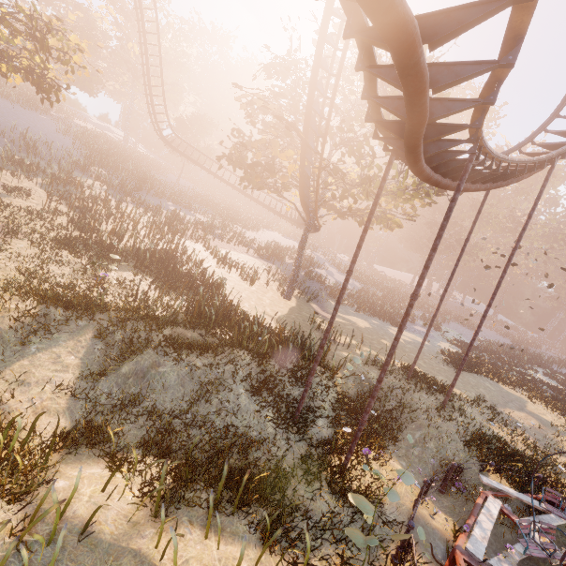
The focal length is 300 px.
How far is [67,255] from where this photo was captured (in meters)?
14.6

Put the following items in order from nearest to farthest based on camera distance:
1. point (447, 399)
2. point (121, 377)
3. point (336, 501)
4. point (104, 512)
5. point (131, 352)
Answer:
point (104, 512) → point (336, 501) → point (121, 377) → point (131, 352) → point (447, 399)

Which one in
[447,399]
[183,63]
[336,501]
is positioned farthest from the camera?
[183,63]

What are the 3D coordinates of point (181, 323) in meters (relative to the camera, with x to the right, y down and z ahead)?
(-4.52, 1.82, 13.34)

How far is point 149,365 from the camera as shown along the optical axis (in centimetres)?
971

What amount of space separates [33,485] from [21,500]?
14.9 inches

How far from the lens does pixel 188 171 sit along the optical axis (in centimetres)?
7586

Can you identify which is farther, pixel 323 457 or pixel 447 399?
pixel 447 399

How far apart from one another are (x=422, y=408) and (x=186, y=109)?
71.2 m

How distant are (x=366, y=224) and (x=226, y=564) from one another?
8768mm

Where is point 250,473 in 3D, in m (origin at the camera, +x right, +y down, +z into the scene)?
(-0.87, 5.13, 8.05)

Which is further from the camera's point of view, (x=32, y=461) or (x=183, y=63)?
(x=183, y=63)

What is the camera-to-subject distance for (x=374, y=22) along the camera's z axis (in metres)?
3.25

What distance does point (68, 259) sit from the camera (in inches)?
568

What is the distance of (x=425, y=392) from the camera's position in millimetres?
14858

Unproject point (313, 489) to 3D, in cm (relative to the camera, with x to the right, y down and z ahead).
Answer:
(82, 555, 802)

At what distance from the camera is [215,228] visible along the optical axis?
3126cm

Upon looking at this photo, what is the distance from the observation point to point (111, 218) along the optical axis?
71.2ft

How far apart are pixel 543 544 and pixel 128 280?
17.5 meters

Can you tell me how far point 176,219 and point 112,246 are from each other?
854cm

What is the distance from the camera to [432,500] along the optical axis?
9508mm

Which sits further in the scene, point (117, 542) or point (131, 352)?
point (131, 352)

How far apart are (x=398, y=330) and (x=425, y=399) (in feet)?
25.7
